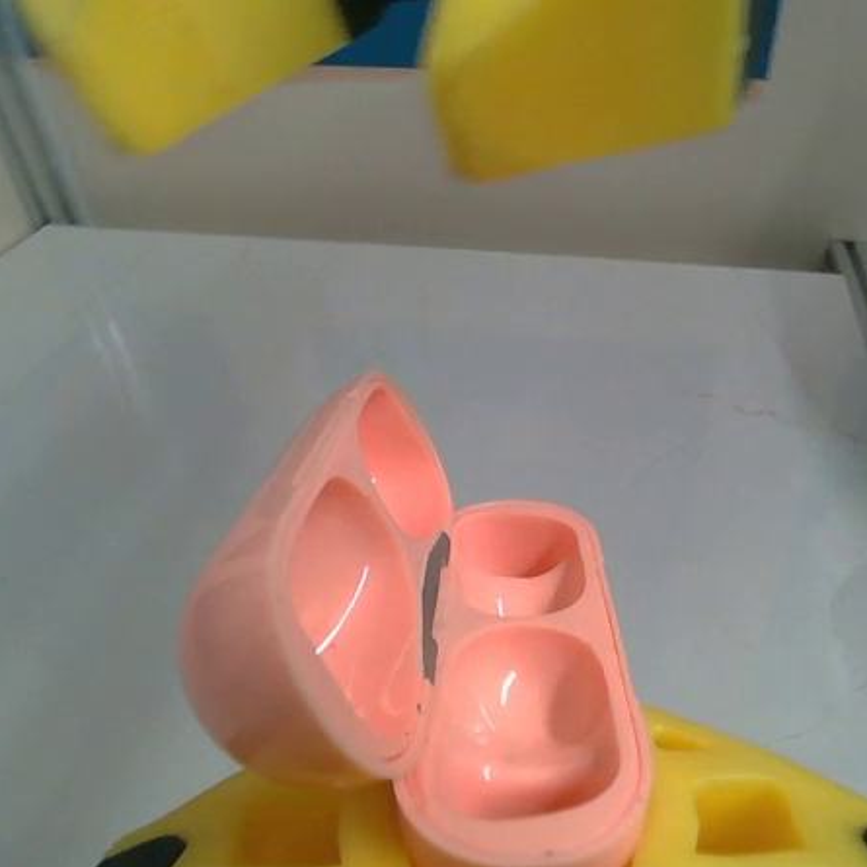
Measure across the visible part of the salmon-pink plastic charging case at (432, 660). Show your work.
True size ≈ 4.2 cm
Endpoints: (256, 493), (632, 850)
Size in the image = sqrt((632 - 256)^2 + (850 - 493)^2) = 518 px
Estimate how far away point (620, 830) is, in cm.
5.7
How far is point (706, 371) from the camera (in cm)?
50.8
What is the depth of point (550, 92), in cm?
7.6
